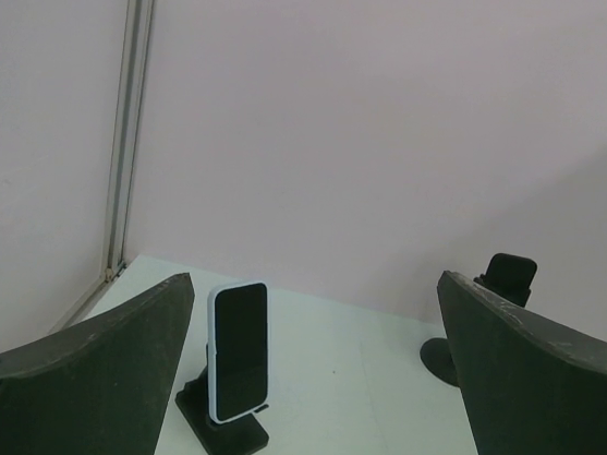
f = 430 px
[request] How far does the hand need to go straight ahead to be even with the low black stand seen at (234, 441)? No need to be exact.
[reply] 3 centimeters.
[request] Which way is the low black stand seen at (234, 441) from the fingertips, left or right, and how far? No need to be exact.
[reply] Left by 10 centimeters.
[request] Please say if the phone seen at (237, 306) is on the left or right of the tool.
[reply] Left.
[request] How far should the end effector advance along its axis to be level with the phone? No need to be exact.
[reply] 14 centimeters.
